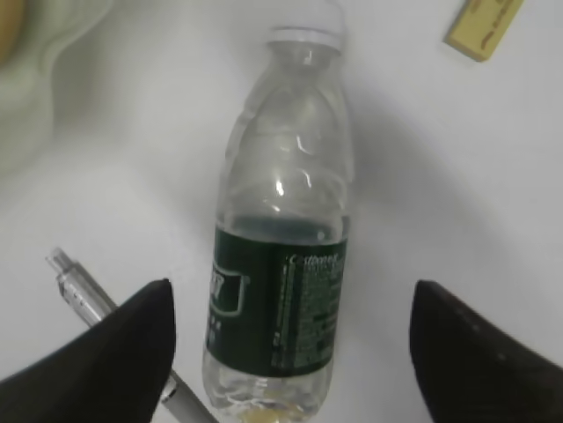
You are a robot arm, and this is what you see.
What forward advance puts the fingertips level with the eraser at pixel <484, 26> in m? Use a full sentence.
Measured along the approach axis, the fingertips are short of the eraser at pixel <484, 26> by 0.111m.

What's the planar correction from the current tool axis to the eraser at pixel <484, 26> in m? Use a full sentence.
Lining the jaws up with the eraser at pixel <484, 26> requires a translation of 0.089m right and 0.073m up.

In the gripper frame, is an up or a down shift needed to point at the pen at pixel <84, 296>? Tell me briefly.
It's down.

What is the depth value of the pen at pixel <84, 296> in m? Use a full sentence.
The z-distance from the camera to the pen at pixel <84, 296> is 0.219m.

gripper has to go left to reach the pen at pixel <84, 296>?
yes

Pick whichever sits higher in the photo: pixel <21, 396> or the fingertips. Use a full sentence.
The fingertips are higher in the photo.

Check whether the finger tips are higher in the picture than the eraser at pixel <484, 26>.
No.

